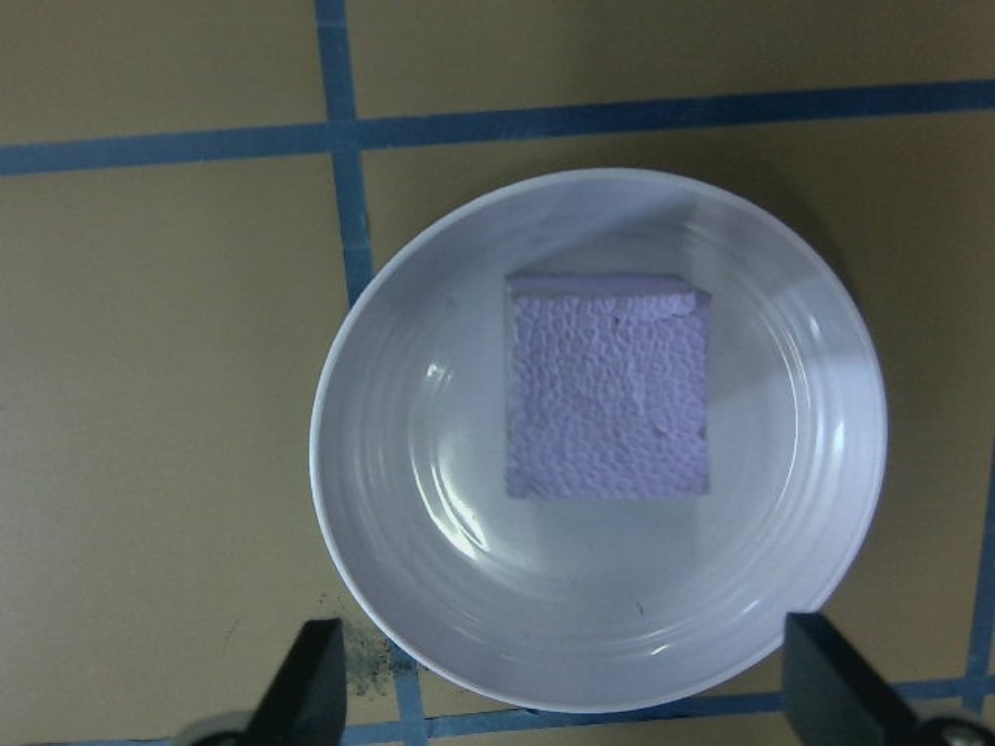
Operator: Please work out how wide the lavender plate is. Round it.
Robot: That'd be about 20 cm.
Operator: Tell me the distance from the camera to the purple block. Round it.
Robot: 20 cm from the camera.
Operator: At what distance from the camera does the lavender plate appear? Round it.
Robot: I'd estimate 27 cm.
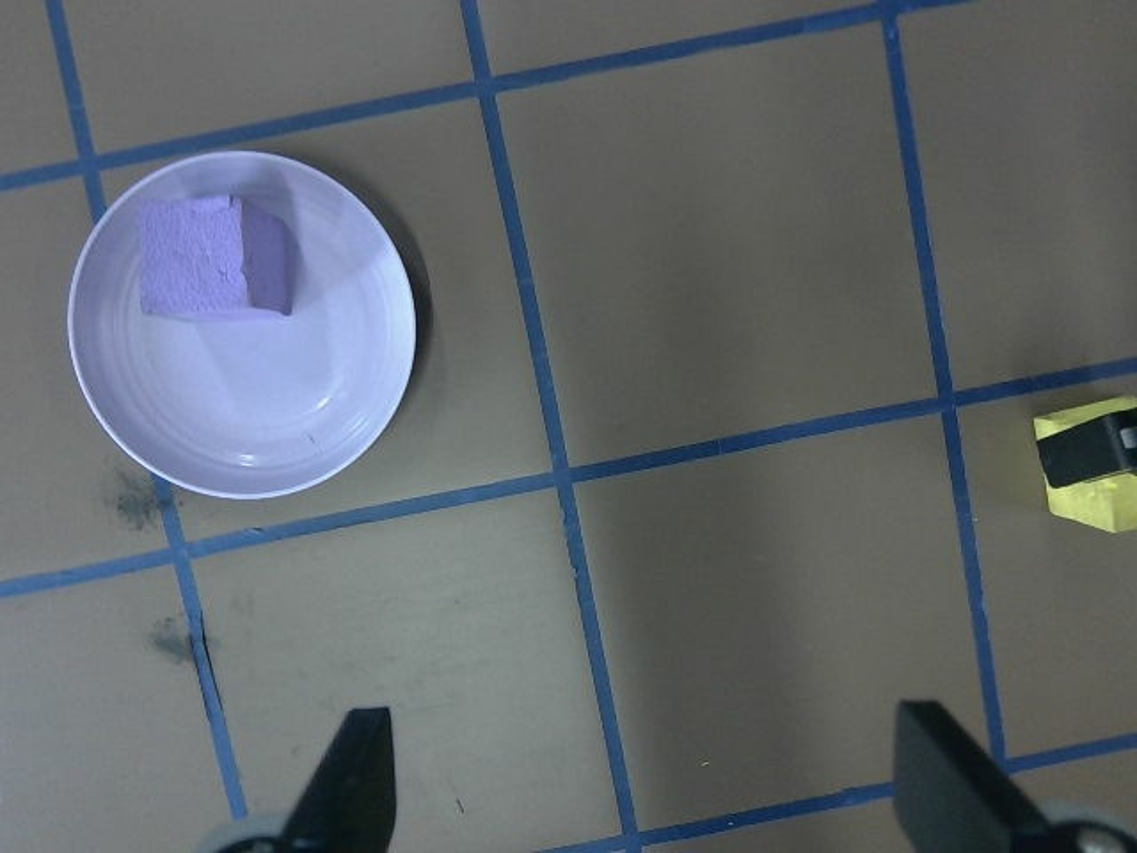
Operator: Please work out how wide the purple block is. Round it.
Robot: That'd be about 8 cm.
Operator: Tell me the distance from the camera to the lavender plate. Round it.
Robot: 50 cm from the camera.
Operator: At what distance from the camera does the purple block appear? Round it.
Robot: I'd estimate 43 cm.
